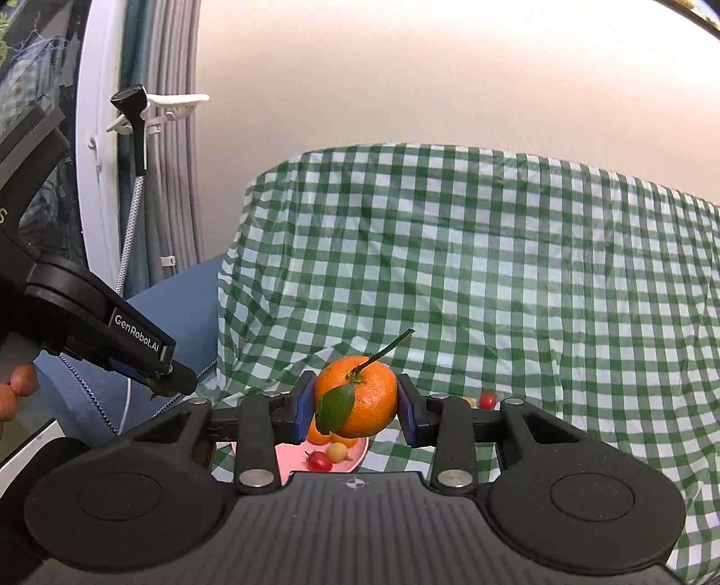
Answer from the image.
Q: please estimate depth for the point at x=276, y=249
Options: 77.7 cm | 578.8 cm | 296.3 cm | 151.7 cm
A: 77.7 cm
Q: How far away from the viewer does the point at x=87, y=329 sit?
Options: 24.4 cm | 15.6 cm | 10.0 cm
A: 10.0 cm
Q: Would the point at x=519, y=318 be farther from the viewpoint than the point at x=159, y=277?
Options: No | Yes
A: No
